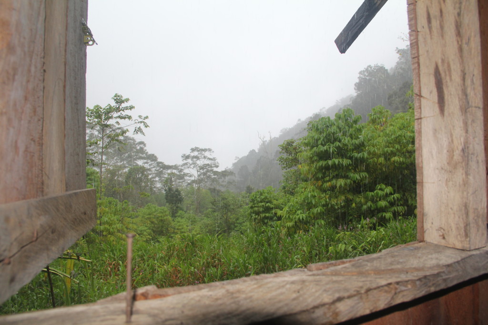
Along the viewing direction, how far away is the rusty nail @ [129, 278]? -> about 246 mm
